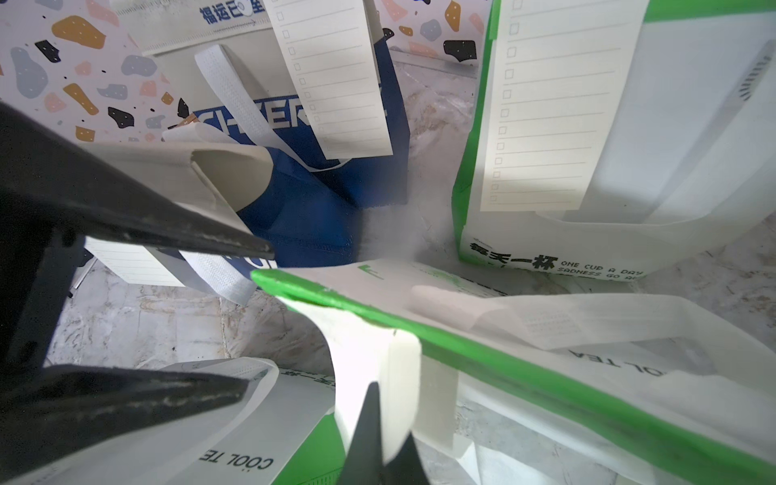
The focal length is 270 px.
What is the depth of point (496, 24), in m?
0.14
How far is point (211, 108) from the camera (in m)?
0.27
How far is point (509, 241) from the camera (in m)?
0.25
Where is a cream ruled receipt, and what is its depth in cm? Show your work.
Pixel: (564, 44)
Edge pixels: (490, 93), (615, 113)
Size in the image = √((615 − 490)² + (113 − 93)²) = 127 px
Real size ≈ 7.3 cm
Depth = focal length × real size / size in the image = 270 × 7.3 / 127 = 15.5 cm
